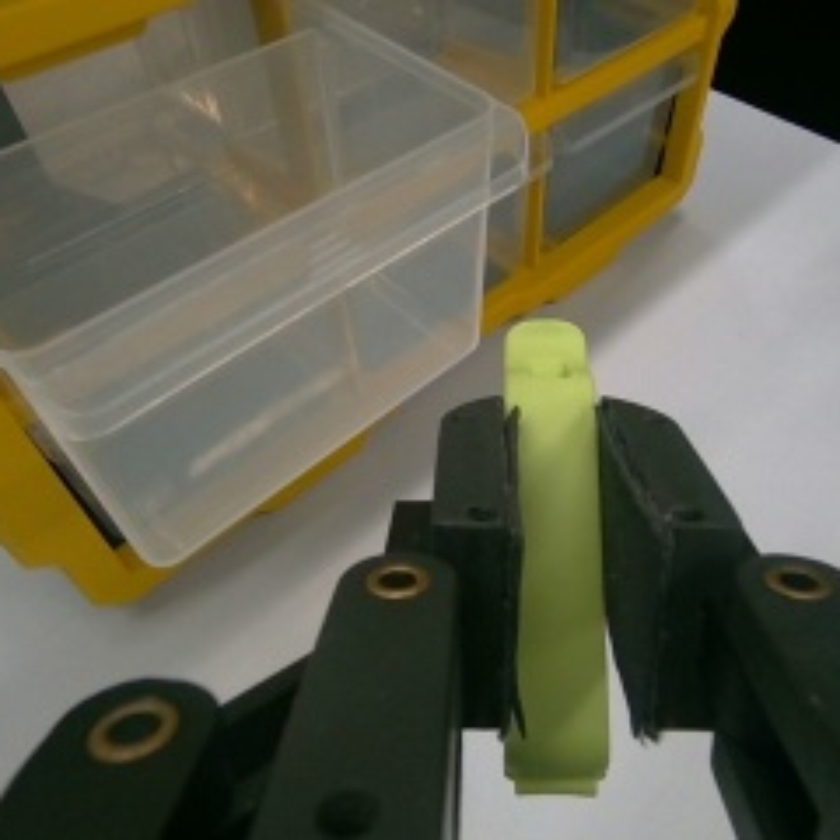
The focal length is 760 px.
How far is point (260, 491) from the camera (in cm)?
19.7
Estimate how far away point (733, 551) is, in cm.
7.5
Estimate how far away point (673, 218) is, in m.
0.469
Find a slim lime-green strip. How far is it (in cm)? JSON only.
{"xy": [558, 754], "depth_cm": 8.2}
